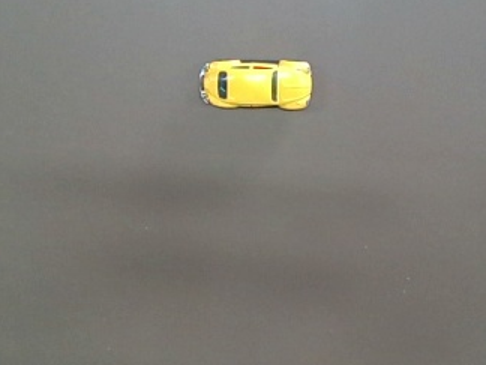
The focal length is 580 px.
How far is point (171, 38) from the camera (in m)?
0.575
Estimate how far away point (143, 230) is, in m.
0.620
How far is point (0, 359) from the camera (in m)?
0.651
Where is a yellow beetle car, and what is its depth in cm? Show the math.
Location: (231, 83)
Opposite edges: (199, 83), (310, 85)
Size in the image = √((310 − 199)² + (85 − 83)²) = 111 px
Physical size ≈ 10.8 cm
Distance = focal length × physical size ÷ size in the image = 580 × 10.8 ÷ 111 = 56.4 cm
